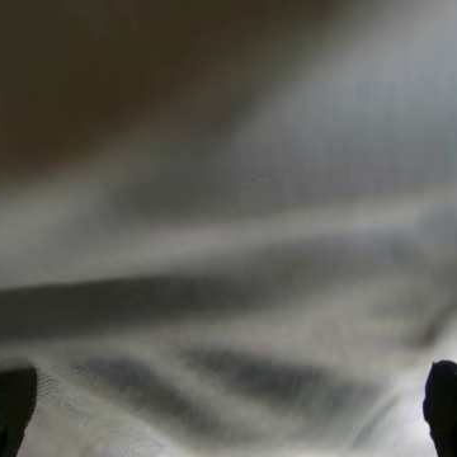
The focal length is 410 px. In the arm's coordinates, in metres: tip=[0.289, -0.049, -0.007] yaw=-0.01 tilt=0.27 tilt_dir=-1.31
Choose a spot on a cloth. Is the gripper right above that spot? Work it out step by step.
Cloth: at (229, 205)
Where the gripper would land: (227, 359)
Offset right in the picture ~ 0.001 m
Offset up in the picture ~ 0.047 m
Picture right, in the arm's axes = (cos(yaw), sin(yaw)) = (cos(-0.01), sin(-0.01)) = (1.000, -0.010)
Picture up, in the arm's axes = (-sin(yaw), cos(yaw)) = (0.010, 1.000)
Move = offset right * picture right + offset up * picture up = 0.001 * (1.000, -0.010) + 0.047 * (0.010, 1.000) = (0.001, 0.047) m
Target = tip + move = (0.289, -0.049) + (0.001, 0.047) = (0.290, -0.002) m
Length of the move = sqrt(0.001**2 + 0.047**2) = 0.047 m
Lined up (within 0.02 m)? 0.047 >= 0.02, so no
